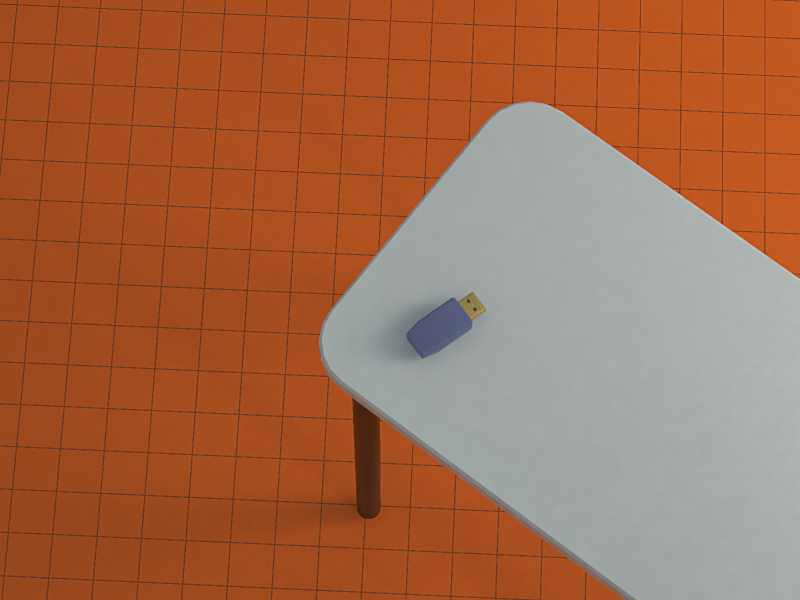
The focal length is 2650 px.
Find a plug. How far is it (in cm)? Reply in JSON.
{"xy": [444, 325], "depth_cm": 90.9}
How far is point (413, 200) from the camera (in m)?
1.155
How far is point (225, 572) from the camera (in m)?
1.102
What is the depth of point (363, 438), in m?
0.993
